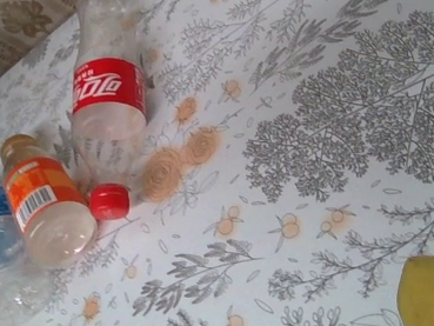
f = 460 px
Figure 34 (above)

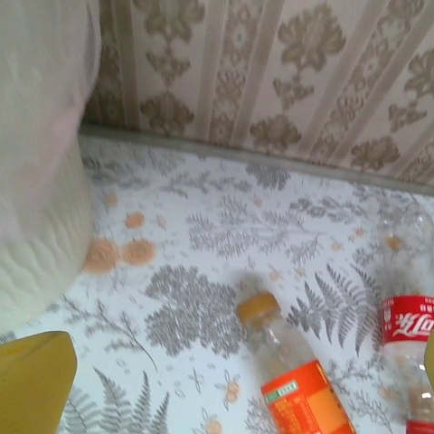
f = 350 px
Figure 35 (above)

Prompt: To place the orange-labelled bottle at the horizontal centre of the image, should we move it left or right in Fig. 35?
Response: left

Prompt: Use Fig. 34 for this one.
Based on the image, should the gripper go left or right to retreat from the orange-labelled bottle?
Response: right

